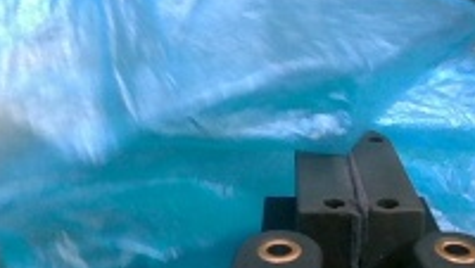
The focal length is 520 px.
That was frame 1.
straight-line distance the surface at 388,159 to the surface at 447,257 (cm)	2.8
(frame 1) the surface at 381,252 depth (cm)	7.8
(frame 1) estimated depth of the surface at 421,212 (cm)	7.7
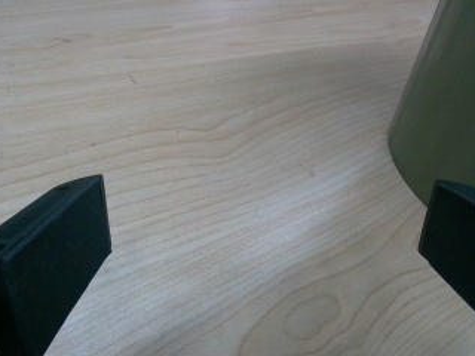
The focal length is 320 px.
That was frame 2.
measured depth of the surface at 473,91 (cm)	13.6
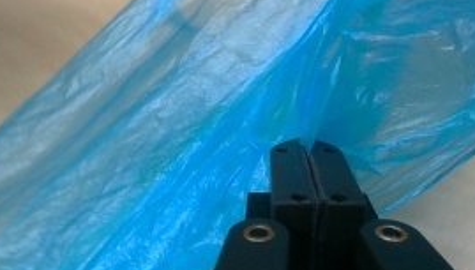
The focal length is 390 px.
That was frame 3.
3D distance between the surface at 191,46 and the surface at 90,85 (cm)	6.0
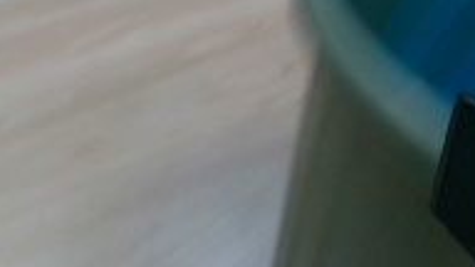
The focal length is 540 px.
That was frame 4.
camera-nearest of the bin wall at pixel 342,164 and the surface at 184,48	bin wall at pixel 342,164
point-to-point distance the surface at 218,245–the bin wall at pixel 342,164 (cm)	16.9
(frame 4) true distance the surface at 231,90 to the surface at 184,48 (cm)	7.0
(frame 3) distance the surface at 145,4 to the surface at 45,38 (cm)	6.9
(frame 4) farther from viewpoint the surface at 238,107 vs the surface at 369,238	surface at 238,107
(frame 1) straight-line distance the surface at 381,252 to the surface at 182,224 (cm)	5.8
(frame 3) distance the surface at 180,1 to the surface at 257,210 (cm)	19.6
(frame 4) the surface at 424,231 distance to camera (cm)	17.1
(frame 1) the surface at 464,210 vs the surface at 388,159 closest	surface at 388,159
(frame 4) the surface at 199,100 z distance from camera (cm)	43.9
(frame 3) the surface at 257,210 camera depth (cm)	8.9
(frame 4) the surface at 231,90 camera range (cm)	45.5
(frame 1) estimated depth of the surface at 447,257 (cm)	6.9
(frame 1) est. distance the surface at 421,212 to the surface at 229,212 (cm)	5.5
